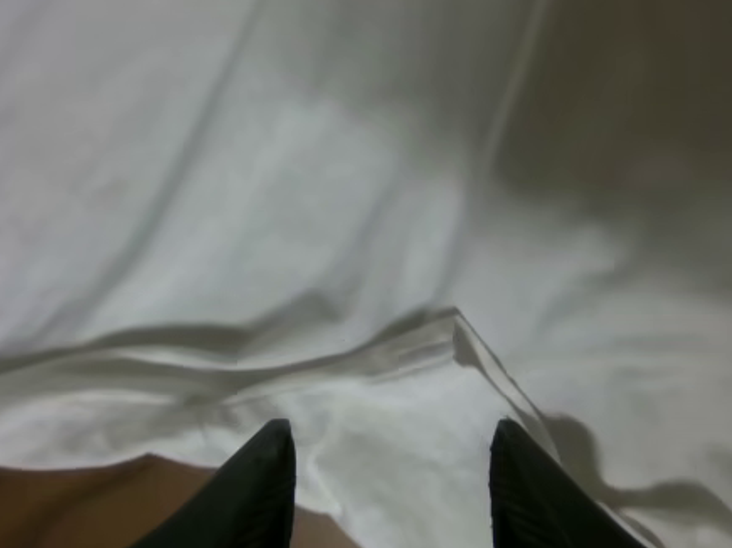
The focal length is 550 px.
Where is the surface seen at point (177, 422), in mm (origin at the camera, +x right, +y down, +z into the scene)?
(-69, 54, 204)

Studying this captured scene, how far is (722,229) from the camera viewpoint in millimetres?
153

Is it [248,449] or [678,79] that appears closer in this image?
[248,449]

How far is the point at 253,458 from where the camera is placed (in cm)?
7.8

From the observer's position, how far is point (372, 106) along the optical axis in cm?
17.3

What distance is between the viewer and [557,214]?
165 mm

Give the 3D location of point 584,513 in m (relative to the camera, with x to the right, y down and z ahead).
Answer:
(0.026, 0.028, 0.063)

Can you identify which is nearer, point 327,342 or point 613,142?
point 613,142

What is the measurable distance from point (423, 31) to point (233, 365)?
131 mm

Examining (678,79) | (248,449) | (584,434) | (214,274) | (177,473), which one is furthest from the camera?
(177,473)

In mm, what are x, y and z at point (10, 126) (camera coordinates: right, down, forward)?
(-133, -55, 210)

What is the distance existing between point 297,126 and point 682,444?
160mm

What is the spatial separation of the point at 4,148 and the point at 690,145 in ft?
0.784

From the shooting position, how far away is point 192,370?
204 millimetres

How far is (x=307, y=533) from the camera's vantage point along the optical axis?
0.689ft

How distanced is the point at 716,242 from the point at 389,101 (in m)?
0.107

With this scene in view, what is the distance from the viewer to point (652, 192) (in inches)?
6.16

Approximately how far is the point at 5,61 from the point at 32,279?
82 millimetres

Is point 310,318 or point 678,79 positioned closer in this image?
point 678,79

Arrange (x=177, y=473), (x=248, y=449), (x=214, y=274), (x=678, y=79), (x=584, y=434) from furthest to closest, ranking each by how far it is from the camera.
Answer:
(x=177, y=473), (x=214, y=274), (x=584, y=434), (x=678, y=79), (x=248, y=449)

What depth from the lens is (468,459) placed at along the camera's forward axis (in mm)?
180

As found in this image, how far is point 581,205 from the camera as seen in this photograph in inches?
6.39

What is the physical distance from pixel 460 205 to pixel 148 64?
118mm
